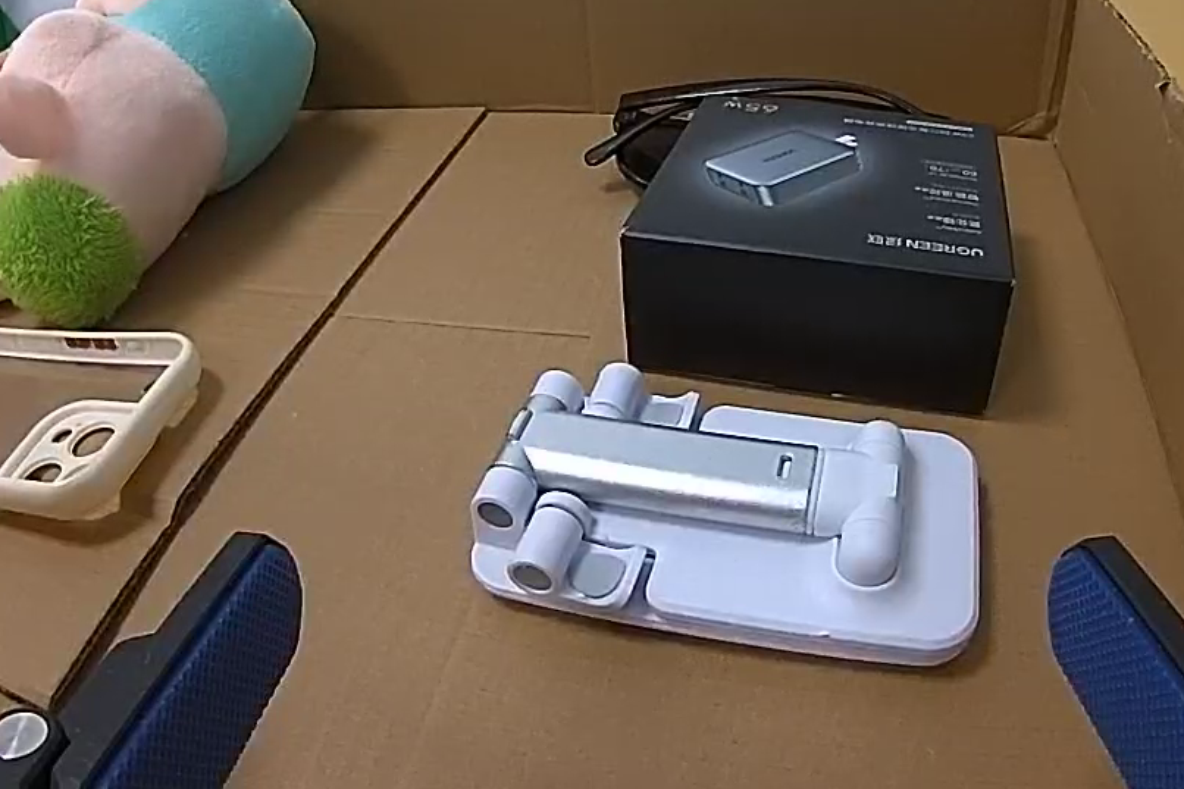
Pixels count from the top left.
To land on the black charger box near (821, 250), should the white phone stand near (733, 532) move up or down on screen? up
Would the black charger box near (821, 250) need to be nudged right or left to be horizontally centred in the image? left
